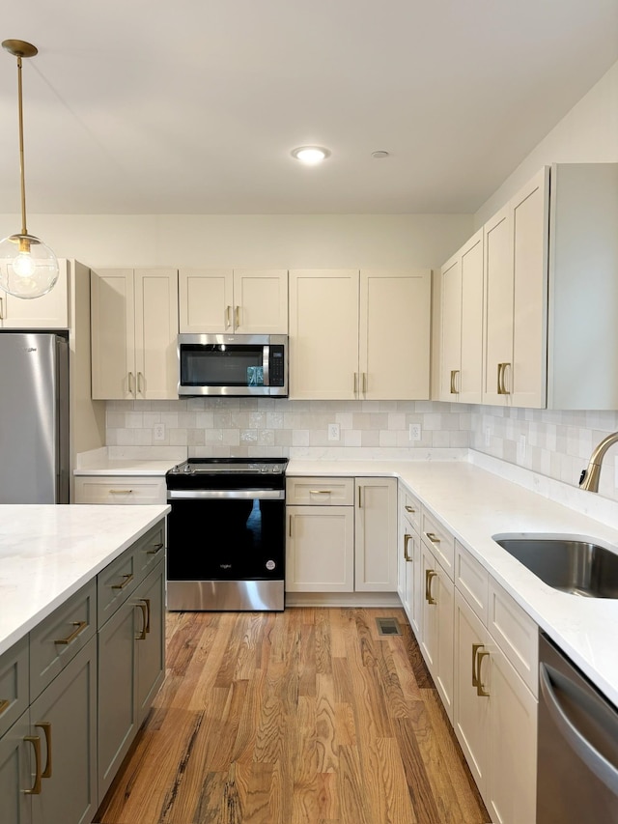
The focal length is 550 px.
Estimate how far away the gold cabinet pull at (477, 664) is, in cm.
176.0
